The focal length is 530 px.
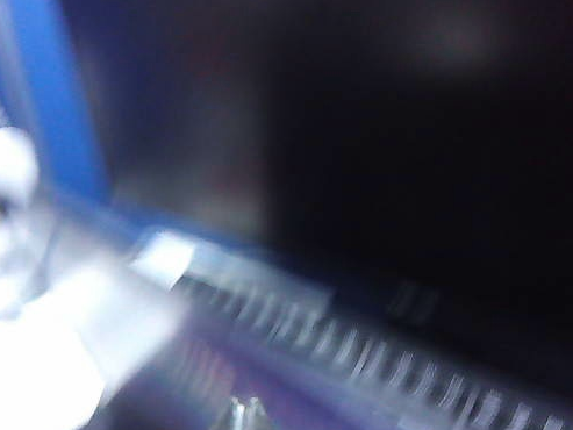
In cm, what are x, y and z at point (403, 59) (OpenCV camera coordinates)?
(6.1, -8.1, 27.4)

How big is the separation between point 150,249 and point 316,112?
409mm

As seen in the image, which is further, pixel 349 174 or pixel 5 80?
pixel 5 80

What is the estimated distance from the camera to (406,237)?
33.0cm

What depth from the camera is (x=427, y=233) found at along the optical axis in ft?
1.047

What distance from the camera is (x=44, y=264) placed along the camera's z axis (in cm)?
67.7

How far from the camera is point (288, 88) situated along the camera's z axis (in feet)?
1.068

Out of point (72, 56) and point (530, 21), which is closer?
point (530, 21)

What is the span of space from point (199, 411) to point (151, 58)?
0.270 m

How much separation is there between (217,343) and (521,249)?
0.267 metres

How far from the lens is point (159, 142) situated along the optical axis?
42.7cm

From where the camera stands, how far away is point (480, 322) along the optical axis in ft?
1.072

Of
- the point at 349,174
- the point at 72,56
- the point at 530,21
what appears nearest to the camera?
the point at 530,21

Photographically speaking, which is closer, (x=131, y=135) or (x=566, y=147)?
(x=566, y=147)

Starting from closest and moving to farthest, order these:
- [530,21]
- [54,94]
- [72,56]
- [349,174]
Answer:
[530,21], [349,174], [72,56], [54,94]

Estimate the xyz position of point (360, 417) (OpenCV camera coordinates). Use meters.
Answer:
(0.053, 0.144, 0.381)

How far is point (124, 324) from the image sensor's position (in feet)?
1.785

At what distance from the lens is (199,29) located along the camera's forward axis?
345 mm

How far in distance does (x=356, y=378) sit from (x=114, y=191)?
279 millimetres

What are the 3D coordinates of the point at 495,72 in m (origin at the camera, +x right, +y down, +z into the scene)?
(0.100, -0.068, 0.251)

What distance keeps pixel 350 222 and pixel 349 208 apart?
0.011m

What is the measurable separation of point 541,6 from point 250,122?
0.191 m

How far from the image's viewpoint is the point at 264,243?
0.413 meters
